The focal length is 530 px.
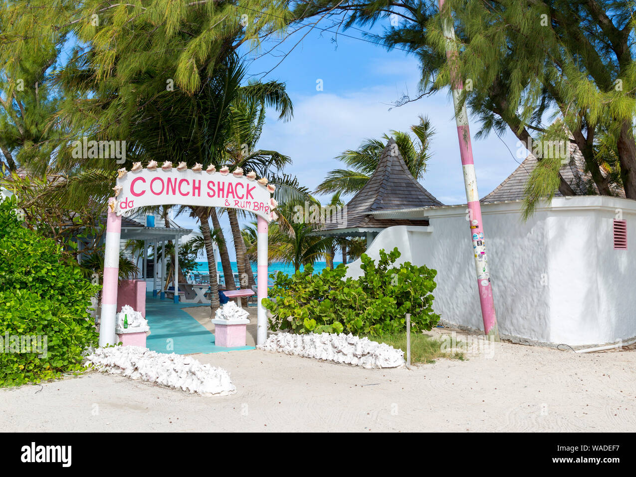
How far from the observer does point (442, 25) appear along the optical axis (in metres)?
10.2

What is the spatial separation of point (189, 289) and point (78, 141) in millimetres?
9874

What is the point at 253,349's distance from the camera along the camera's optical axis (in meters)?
9.88

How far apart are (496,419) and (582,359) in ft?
13.1

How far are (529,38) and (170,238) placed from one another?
601 inches

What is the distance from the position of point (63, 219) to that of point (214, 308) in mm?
4943

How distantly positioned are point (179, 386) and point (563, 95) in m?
7.93

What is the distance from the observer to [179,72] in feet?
31.1

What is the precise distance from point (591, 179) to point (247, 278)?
33.3ft

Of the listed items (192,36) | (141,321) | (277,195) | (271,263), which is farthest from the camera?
(271,263)

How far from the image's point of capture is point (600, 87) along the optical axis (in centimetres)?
1038

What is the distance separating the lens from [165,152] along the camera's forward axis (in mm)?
13157

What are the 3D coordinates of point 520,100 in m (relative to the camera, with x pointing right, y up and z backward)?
(3.63, 2.48, -9.54)

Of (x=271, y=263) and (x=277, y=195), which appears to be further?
(x=271, y=263)

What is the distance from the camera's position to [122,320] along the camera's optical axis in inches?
352

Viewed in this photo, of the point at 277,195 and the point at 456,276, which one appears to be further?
the point at 277,195

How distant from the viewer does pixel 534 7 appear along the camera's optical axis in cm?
1004

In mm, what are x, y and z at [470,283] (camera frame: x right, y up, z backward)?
(3264, -955, -11369)

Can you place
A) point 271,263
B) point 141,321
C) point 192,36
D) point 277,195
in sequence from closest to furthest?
point 141,321
point 192,36
point 277,195
point 271,263

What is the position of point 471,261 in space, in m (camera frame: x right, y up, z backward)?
(3.28, -0.49, -11.35)

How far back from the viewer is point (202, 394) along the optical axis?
21.3 feet

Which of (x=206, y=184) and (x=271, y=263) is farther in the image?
(x=271, y=263)

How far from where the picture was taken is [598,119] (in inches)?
381
